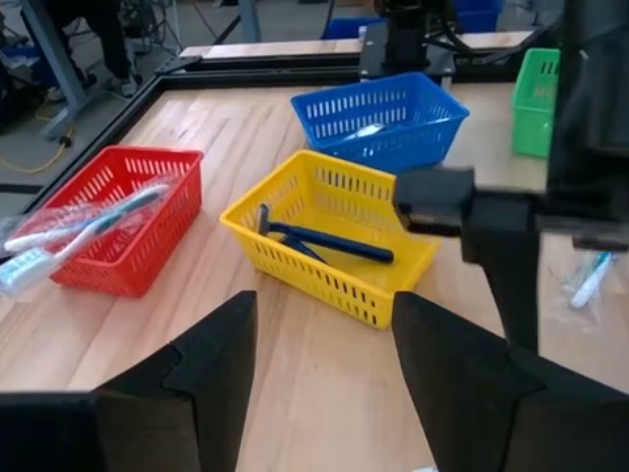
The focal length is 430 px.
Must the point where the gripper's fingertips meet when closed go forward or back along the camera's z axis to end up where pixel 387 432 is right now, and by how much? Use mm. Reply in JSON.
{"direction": "forward", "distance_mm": 143}

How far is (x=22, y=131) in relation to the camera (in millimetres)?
2462

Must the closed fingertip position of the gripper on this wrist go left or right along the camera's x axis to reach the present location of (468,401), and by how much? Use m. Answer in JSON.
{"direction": "right", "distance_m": 0.022}

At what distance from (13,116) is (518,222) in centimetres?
317.4

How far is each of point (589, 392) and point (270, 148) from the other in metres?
0.463

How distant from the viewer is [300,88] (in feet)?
1.998

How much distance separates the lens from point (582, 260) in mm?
340

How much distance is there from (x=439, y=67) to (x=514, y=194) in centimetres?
44.2

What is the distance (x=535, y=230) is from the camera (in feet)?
0.560

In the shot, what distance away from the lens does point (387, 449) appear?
24.6 centimetres

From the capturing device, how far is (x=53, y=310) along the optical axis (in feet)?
1.110

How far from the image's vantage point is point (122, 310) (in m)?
0.334

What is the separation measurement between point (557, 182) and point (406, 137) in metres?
0.246

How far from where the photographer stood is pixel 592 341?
289mm

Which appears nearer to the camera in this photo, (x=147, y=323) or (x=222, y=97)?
(x=147, y=323)

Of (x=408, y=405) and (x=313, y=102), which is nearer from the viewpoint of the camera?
(x=408, y=405)

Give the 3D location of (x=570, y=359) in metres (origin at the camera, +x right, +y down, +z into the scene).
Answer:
(0.164, 0.080, 0.280)

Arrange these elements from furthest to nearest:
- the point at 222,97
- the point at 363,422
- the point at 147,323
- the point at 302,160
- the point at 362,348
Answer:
the point at 222,97
the point at 302,160
the point at 147,323
the point at 362,348
the point at 363,422

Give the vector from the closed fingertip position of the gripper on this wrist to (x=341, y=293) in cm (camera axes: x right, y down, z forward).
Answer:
(1.4, 1.9, 18.0)

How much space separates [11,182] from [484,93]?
232.5cm

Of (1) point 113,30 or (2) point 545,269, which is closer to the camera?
(2) point 545,269

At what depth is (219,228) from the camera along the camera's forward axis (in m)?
0.399

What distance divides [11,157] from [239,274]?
8.347ft

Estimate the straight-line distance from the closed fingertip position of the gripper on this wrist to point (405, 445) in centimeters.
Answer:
17.7

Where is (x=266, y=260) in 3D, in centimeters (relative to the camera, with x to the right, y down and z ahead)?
(-3.7, 1.9, 32.7)

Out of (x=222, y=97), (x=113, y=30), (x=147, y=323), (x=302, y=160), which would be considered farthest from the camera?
(x=113, y=30)

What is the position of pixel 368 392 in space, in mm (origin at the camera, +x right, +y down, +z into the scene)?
(34, 100, 272)
